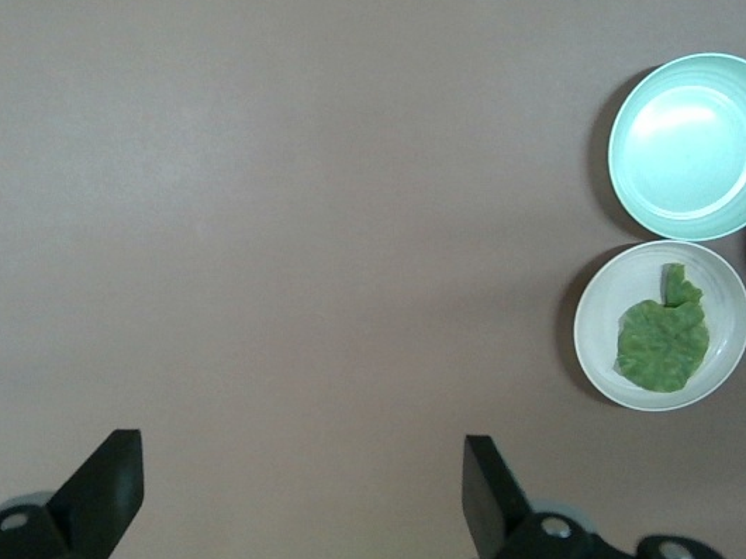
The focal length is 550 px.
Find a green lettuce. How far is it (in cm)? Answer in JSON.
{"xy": [663, 340], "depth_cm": 62.2}
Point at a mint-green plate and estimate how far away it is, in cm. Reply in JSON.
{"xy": [697, 130], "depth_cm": 59.5}
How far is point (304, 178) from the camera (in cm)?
60.8
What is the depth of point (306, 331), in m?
0.634
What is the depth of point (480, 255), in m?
0.622
